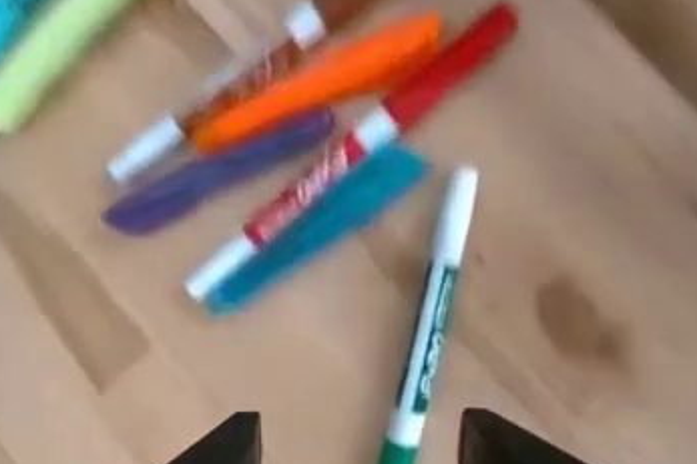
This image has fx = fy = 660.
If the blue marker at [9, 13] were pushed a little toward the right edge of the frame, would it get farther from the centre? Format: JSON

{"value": "no"}

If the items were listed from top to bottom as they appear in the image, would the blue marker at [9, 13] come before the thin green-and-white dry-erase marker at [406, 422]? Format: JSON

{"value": "yes"}

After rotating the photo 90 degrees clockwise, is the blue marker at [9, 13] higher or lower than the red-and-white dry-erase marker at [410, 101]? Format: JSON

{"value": "higher"}

